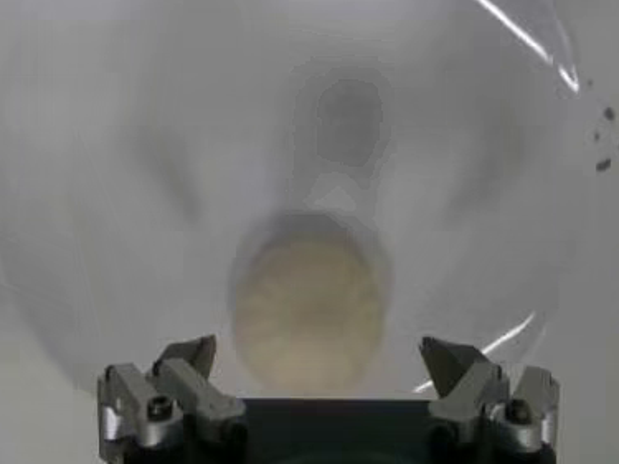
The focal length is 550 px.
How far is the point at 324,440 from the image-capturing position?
0.15m

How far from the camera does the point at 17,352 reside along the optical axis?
0.28 metres

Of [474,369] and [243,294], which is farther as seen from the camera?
[243,294]

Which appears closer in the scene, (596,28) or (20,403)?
(20,403)

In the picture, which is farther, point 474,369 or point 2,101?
point 2,101

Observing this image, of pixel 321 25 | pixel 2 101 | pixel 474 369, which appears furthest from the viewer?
pixel 321 25

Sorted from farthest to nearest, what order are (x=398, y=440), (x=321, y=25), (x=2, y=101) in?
(x=321, y=25)
(x=2, y=101)
(x=398, y=440)

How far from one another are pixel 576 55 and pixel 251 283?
225 millimetres

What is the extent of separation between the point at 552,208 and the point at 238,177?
0.575 ft

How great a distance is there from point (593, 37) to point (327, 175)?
17.4 centimetres

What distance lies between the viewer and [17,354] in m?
0.28

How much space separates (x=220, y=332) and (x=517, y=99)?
20.6cm

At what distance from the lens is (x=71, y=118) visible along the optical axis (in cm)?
27.5

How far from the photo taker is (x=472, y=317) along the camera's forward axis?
30.7 centimetres

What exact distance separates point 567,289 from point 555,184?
2.41 inches

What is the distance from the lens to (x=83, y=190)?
0.917 ft

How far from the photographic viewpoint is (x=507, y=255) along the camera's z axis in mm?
309

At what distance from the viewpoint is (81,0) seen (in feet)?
0.88

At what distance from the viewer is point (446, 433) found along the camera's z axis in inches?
5.96

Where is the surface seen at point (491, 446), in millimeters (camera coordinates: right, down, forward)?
(49, 58, 149)

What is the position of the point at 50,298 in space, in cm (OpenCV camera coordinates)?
(-13.2, 3.4, 27.5)

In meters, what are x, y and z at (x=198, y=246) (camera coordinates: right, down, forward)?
(-0.059, 0.008, 0.290)

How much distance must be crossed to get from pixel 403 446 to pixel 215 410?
5.1 cm
